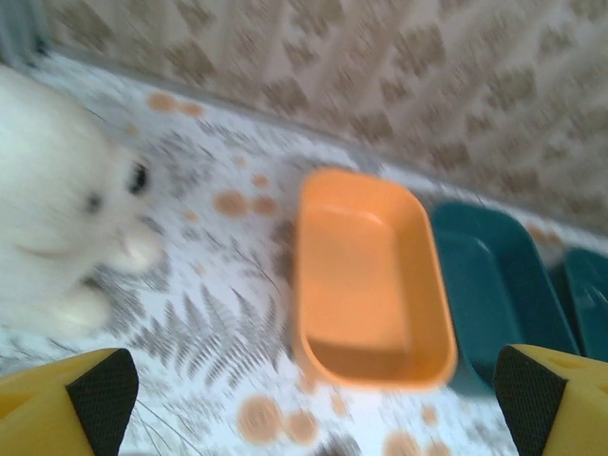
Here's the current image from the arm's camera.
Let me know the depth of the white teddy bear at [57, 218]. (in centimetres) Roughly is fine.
21 cm
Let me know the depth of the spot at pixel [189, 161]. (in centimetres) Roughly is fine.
46 cm
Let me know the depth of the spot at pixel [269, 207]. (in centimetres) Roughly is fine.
46 cm
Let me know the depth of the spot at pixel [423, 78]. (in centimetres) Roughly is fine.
50 cm
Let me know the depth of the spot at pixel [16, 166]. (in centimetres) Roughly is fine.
18 cm
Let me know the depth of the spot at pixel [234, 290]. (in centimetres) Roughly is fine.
39 cm
